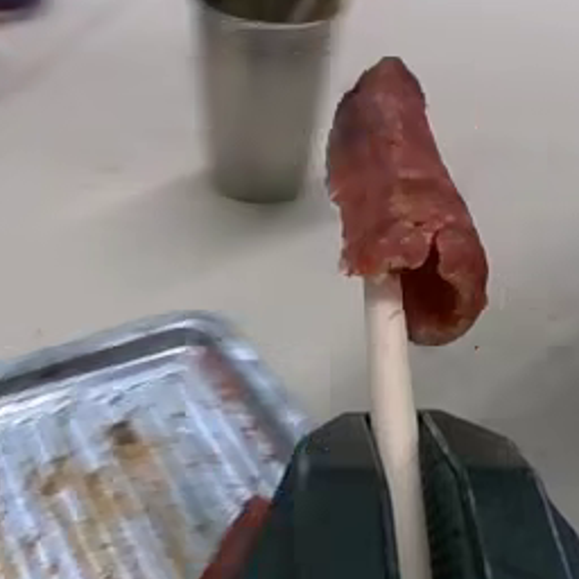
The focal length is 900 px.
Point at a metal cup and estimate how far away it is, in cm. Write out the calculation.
Position in the image: (263, 64)
Endpoints: (202, 85), (322, 85)
Size in the image = 322 - 202 = 120 px
Physical size ≈ 5.0 cm
Depth = focal length · physical size / size in the image = 900 · 5.0 / 120 = 37.5 cm
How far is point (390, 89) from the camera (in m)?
0.152
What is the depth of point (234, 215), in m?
0.392
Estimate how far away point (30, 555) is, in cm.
24.4
